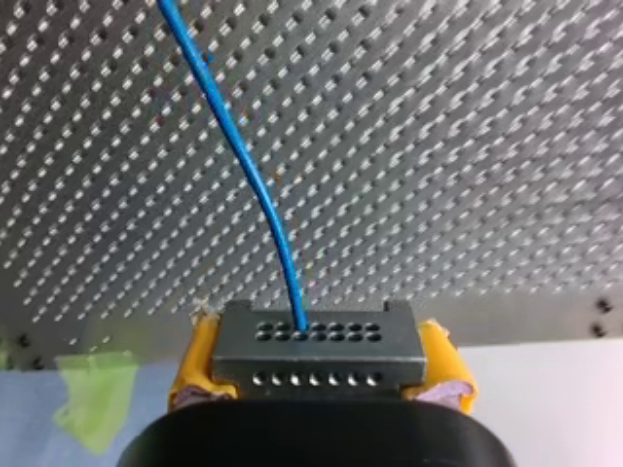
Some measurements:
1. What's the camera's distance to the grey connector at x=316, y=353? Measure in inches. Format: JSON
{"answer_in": 4.8}
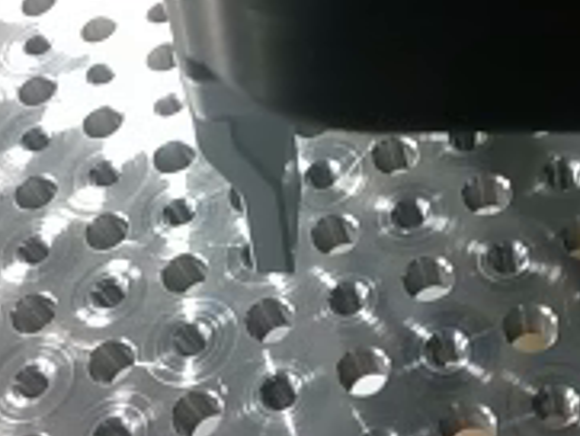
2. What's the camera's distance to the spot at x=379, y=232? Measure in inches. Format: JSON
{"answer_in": 6.9}
